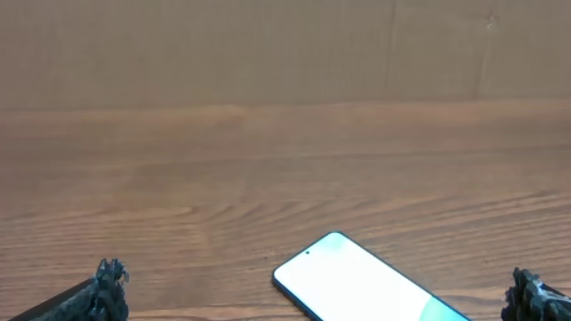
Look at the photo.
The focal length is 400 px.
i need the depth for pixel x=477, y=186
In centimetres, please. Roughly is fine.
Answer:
about 42 cm
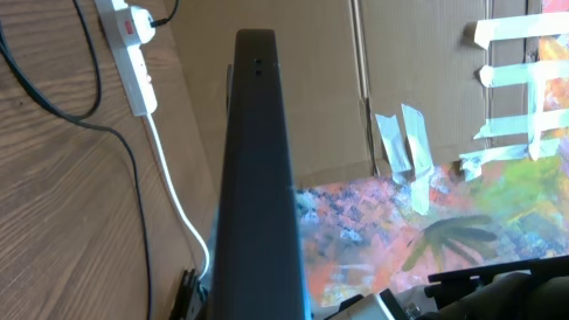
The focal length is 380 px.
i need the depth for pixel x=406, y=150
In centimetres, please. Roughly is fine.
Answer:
about 106 cm
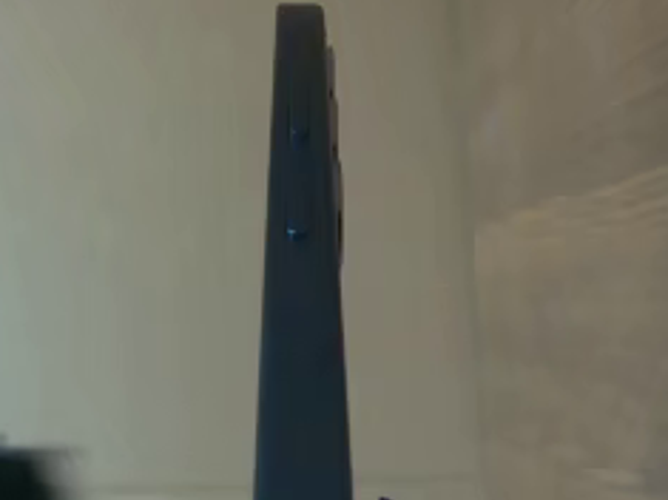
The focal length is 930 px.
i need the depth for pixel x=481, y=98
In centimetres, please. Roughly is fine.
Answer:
about 79 cm
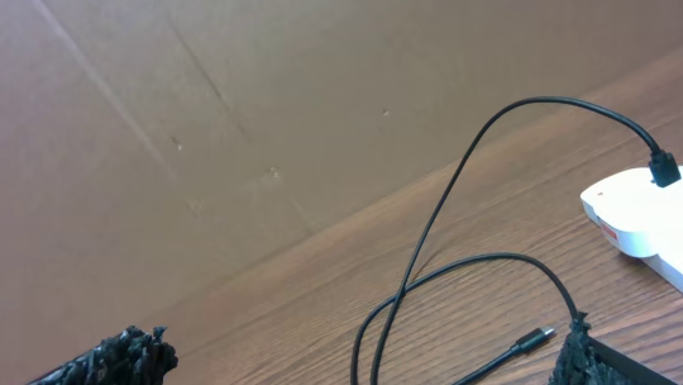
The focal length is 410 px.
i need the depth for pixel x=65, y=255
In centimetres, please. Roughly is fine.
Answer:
about 71 cm
